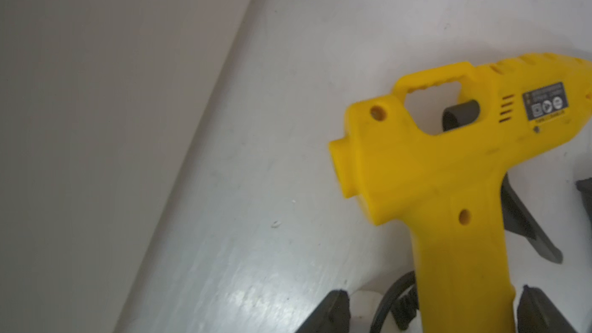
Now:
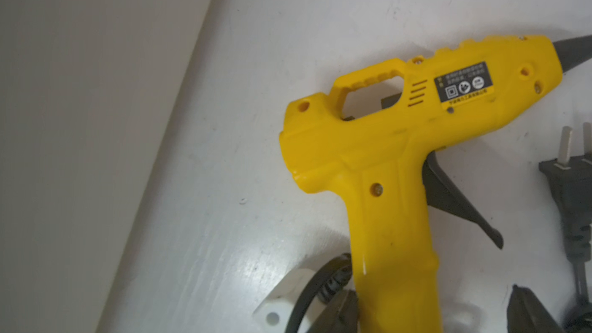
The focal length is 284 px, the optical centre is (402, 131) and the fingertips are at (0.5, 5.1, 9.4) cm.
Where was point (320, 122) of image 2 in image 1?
[405, 135]
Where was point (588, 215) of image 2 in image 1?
out of view
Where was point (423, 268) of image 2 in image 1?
[505, 297]
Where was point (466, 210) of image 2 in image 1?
[534, 230]
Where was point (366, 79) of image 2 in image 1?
[433, 83]
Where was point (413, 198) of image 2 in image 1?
[498, 224]
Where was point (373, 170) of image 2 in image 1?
[461, 194]
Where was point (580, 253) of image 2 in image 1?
out of view
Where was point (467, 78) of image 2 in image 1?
[549, 97]
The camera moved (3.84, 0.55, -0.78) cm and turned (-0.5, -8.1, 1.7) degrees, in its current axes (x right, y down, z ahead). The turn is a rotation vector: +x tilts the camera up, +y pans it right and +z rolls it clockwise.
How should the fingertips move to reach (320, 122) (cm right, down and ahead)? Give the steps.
In image 1: (405, 135)
Lens distortion: small
With the camera's turn undone = (405, 135) rotated by (0.5, 8.1, -1.7) degrees = (446, 132)
Shift in x = 446 - 320 = 126 px
Pixels from centre = 446 - 402 = 44 px
Depth = (focal length * move right - pixels from centre * move ahead) / shift = (284 * 3.84 - 44 * (-0.78)) / 126 = (1090.56 - (-34.32)) / 126 = 1124.88 / 126 = 8.9 cm
Right of the camera = (x - centre x) * depth / focal length = (320 - 402) * 8.9 / 284 = -2.6 cm
Down from the camera = (y - centre y) * depth / focal length = (122 - 131) * 8.9 / 284 = -0.3 cm
Offset = (right, down, depth) - fingertips = (-2.6, -0.3, 8.9) - (0.5, 5.1, 9.4) = (-3.1, -5.4, -0.5) cm
Would the fingertips close on that exact spot? no
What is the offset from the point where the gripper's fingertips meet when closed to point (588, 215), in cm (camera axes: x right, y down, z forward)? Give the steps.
In image 1: out of view, so can't triangulate
Estimated depth ≈ 12.3 cm
Right of the camera ≈ 8.1 cm
Down from the camera ≈ 3.4 cm
Offset = (right, down, depth) - fingertips = (8.1, 3.4, 12.3) - (0.5, 5.1, 9.4) = (7.6, -1.7, 2.9) cm
Would the fingertips close on that exact spot? no
